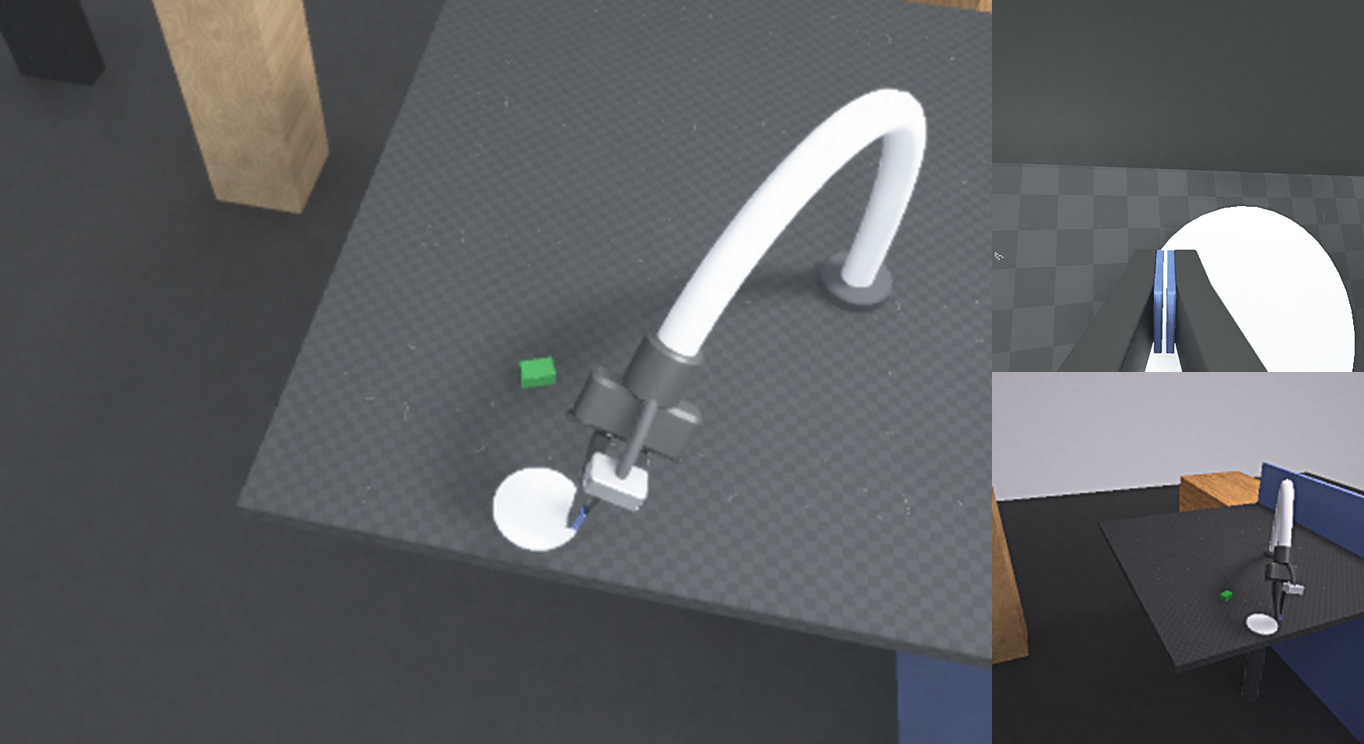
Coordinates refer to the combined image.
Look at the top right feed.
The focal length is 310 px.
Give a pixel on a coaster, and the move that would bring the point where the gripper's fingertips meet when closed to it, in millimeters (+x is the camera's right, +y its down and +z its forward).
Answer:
(1270,290), offset (42, 15, 32)

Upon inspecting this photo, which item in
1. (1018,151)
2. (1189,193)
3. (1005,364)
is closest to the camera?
(1005,364)

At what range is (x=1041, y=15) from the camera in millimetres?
1116

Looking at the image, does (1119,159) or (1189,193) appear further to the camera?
(1119,159)

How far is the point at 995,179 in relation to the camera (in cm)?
10.9

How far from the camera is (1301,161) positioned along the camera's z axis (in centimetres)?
133.8

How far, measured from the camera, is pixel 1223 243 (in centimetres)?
12.7

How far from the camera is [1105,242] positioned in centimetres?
11.6

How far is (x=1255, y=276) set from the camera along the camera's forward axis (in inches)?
5.03

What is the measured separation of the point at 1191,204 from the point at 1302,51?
1637 millimetres

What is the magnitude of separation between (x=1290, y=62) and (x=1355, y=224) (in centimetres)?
150.4

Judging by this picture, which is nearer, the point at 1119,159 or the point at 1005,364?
the point at 1005,364

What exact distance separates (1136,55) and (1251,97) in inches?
20.33

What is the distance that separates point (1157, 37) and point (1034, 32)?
1.545 ft

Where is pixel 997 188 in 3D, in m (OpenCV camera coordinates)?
(-0.065, 0.001, 0.108)

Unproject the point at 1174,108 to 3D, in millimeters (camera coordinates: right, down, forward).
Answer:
(-14, -303, 1200)

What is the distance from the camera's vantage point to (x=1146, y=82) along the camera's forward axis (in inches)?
46.82

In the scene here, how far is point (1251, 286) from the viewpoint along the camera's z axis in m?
0.126
